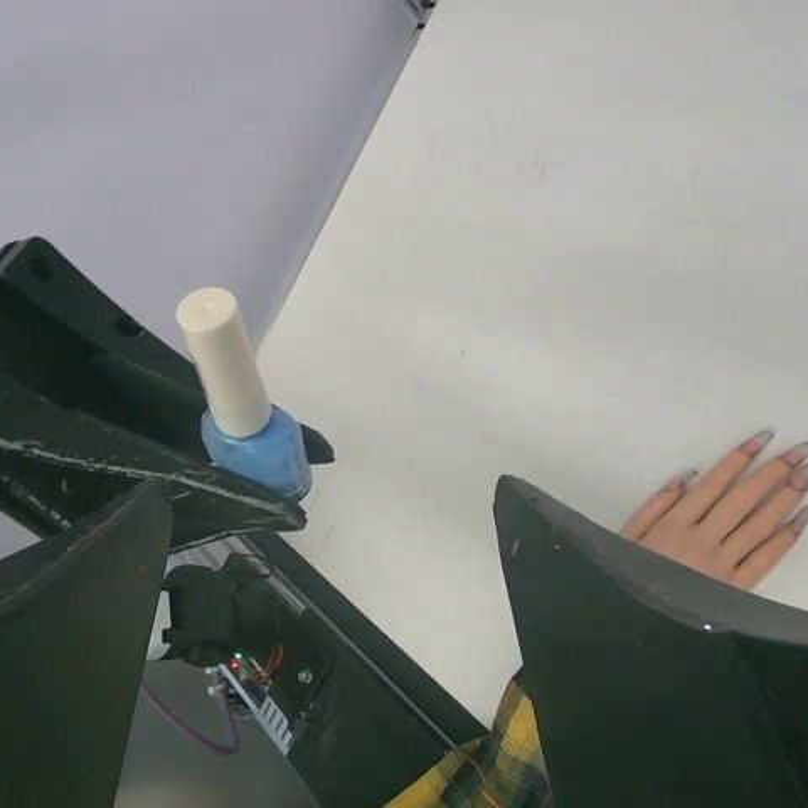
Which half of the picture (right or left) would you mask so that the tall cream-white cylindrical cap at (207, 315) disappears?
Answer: Left
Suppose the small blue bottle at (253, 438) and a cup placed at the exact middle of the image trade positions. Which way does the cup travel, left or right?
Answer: Left
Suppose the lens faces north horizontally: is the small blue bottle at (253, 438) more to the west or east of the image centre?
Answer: West
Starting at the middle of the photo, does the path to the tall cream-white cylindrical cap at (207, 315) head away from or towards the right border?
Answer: Away from
